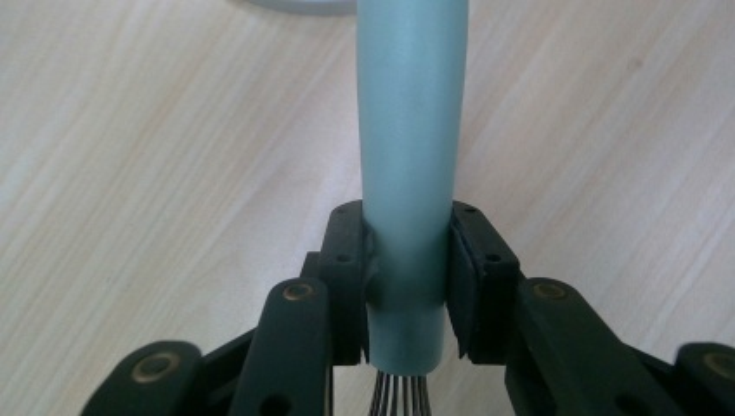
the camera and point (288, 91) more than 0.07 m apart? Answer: yes
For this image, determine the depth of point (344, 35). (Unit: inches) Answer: The depth is 6.8 in.
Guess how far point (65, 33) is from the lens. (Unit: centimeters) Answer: It's about 18.5 cm away.
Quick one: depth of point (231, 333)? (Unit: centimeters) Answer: Point (231, 333) sits about 17.6 cm away.
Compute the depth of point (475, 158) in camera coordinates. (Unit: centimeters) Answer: The depth is 16.7 cm.
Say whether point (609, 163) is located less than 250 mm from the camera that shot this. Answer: yes
